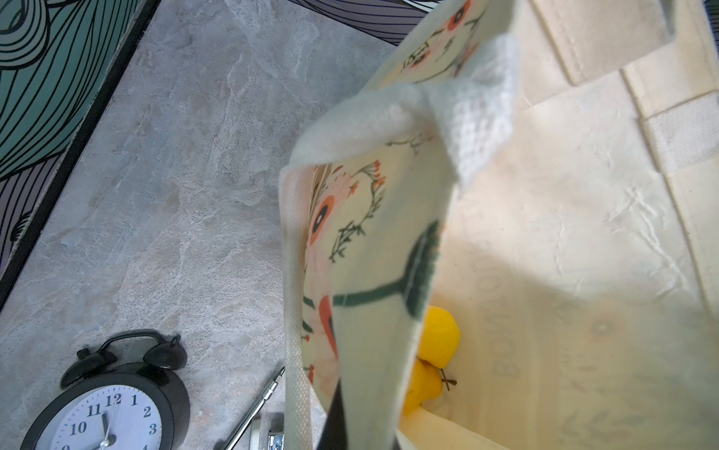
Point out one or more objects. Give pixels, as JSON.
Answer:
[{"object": "floral cloth", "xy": [361, 233]}]

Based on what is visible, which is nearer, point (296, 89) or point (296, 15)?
point (296, 89)

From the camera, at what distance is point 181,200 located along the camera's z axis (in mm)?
304

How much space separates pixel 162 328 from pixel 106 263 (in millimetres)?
89

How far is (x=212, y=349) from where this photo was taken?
274mm

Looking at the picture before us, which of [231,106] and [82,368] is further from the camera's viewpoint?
[231,106]

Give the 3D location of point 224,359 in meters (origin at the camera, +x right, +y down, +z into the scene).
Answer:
(-0.141, 0.131, 0.275)

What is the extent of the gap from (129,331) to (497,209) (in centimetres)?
39.8

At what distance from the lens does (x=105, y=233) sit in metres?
0.28

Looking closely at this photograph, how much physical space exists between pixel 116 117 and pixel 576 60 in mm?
445

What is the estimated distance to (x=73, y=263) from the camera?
10.29 inches

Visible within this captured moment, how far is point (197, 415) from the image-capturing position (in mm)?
256

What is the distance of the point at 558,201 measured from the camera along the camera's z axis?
0.23 meters

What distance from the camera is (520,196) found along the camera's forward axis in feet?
0.80

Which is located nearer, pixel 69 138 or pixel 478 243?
pixel 478 243

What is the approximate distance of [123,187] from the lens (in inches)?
11.46

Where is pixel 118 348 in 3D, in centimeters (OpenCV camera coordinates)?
(-23.7, 11.1, 25.3)

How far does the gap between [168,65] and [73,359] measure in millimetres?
342
